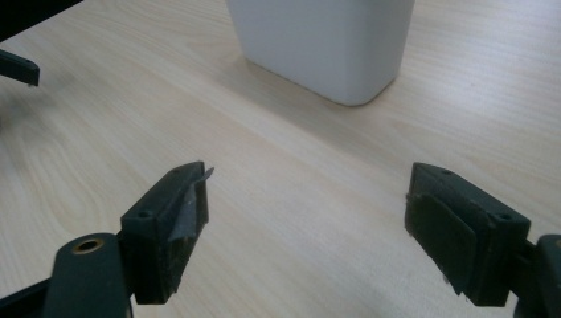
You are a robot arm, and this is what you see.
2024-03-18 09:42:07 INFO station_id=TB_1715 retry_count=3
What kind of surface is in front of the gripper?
It is a light tabletop with a wood-grain pattern.
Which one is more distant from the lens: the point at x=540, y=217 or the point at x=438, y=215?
Of the pair the point at x=540, y=217 and the point at x=438, y=215, the one farther out is the point at x=540, y=217.
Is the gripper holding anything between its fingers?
No, nothing.
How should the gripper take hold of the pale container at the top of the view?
Move forward to it first, then grip its sides gently if they fit between the fingers, or pinch its rim if they don't.
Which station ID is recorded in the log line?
The station ID recorded is TB_1715.
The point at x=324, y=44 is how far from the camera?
The depth of the point at x=324, y=44 is 19.1 centimetres.
